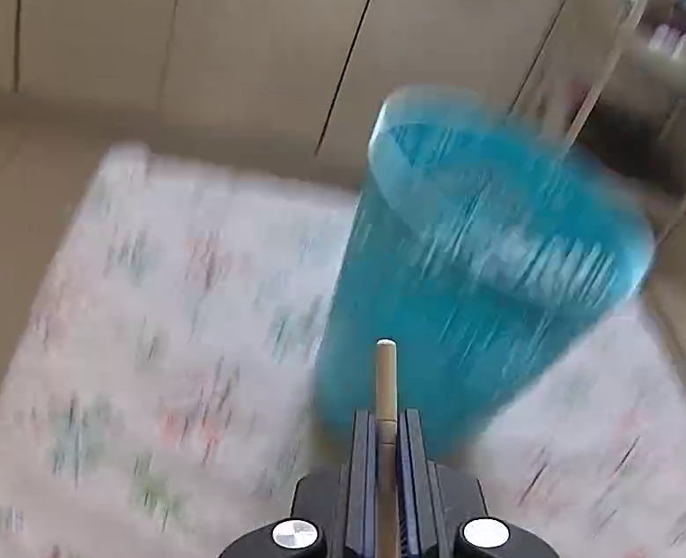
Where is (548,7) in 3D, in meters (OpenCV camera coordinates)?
(0.408, -0.555, 0.948)

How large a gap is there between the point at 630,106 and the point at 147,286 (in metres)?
1.113

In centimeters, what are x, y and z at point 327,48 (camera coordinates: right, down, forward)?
(-3.6, -46.5, 102.8)

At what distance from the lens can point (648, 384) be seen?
0.403m

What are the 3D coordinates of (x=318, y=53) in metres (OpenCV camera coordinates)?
(-0.054, -0.457, 1.036)

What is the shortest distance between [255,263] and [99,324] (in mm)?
120

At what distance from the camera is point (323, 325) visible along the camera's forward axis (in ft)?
1.157

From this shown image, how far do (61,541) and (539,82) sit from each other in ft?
3.745

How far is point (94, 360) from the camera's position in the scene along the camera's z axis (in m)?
0.277

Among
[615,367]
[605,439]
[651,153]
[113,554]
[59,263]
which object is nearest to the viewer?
[113,554]

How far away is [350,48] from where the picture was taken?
1030mm

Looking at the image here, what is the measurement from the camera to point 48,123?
43.97 inches

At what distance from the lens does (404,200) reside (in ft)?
0.666

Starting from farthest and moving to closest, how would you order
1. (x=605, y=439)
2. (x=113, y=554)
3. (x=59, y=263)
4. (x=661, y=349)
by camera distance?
(x=661, y=349)
(x=605, y=439)
(x=59, y=263)
(x=113, y=554)

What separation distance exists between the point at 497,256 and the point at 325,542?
13.1 centimetres

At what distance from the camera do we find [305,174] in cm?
123.8

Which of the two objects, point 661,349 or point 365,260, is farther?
point 661,349

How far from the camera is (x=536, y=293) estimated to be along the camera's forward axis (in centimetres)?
19.1

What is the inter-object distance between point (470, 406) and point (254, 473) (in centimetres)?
11.4

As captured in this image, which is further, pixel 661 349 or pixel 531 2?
pixel 531 2

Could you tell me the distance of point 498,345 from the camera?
0.214m

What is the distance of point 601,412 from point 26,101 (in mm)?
1283
